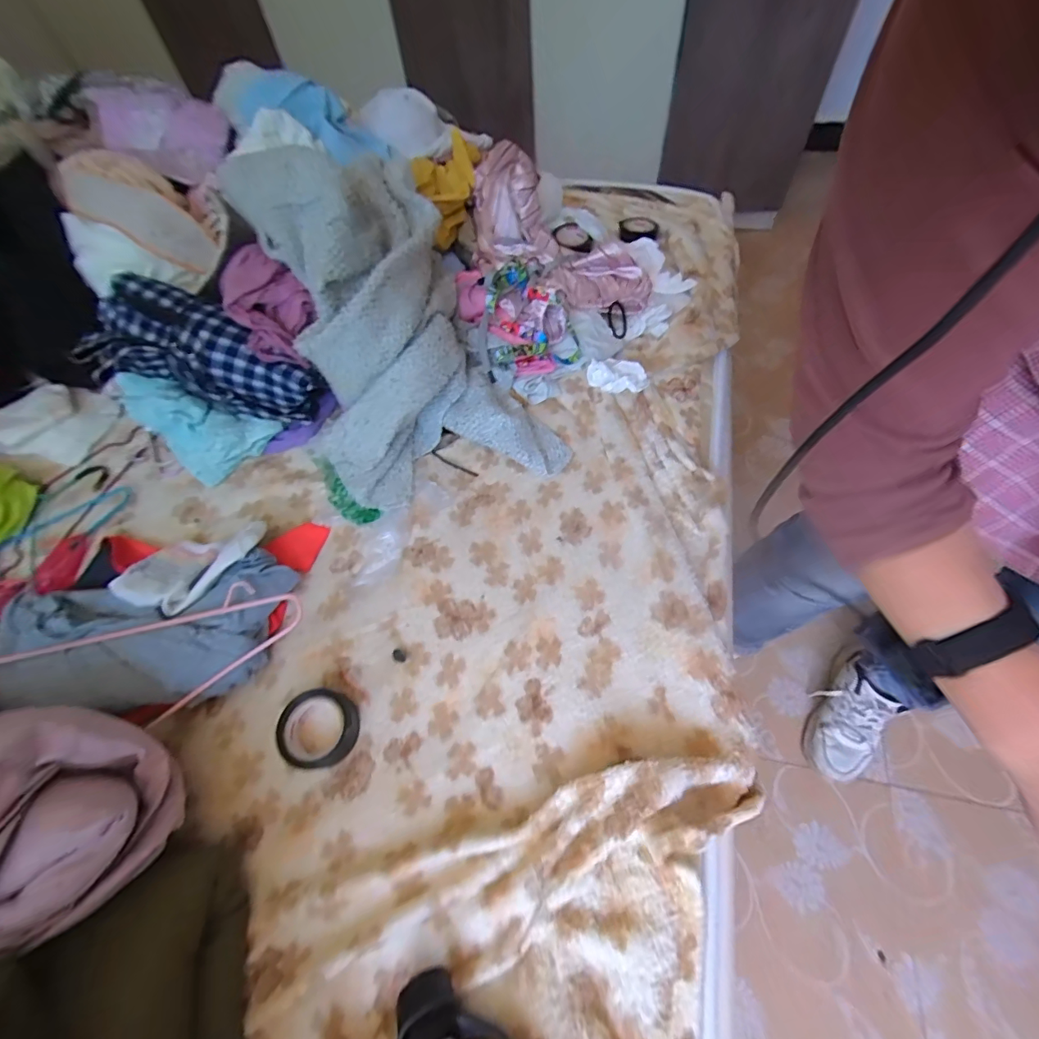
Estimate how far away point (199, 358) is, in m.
0.546
